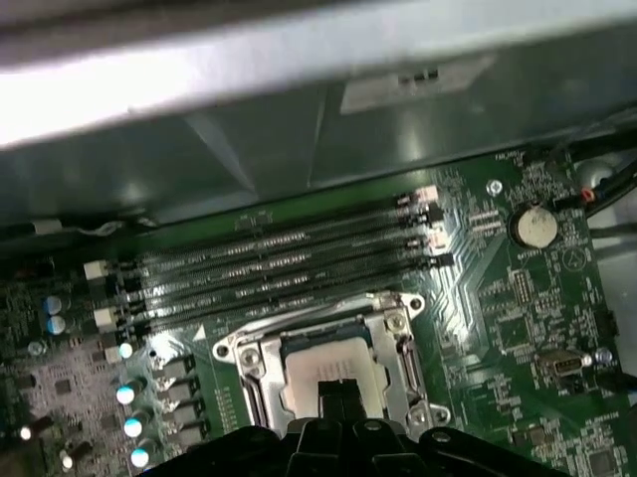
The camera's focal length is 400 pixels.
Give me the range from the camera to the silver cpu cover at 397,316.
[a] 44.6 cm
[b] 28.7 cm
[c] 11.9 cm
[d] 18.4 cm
d
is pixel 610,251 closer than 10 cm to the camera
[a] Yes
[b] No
b
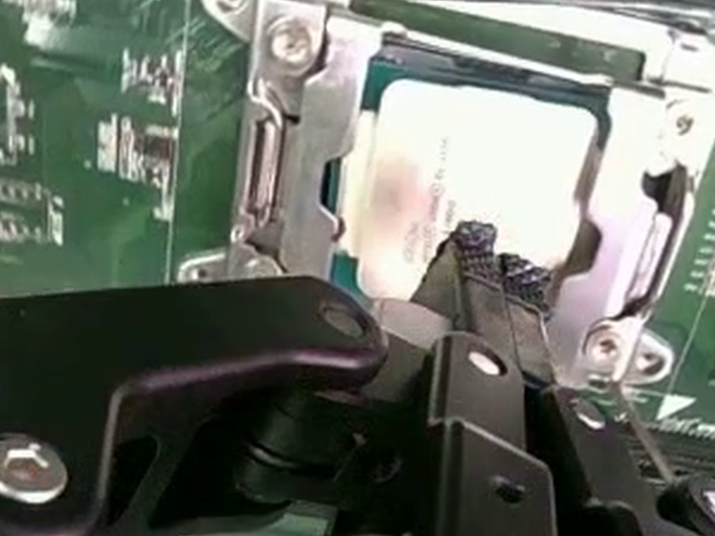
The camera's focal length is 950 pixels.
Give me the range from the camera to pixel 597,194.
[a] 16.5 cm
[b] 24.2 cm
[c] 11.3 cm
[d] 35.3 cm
a
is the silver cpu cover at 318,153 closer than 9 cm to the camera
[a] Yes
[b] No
b
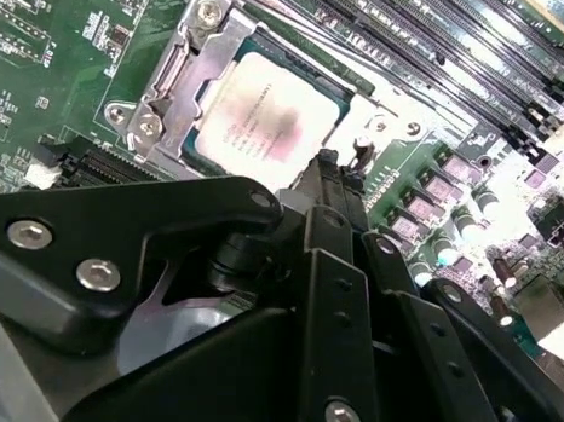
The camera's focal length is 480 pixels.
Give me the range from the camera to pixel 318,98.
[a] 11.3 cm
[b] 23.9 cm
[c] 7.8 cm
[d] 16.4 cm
d
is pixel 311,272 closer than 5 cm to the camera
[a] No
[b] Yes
a
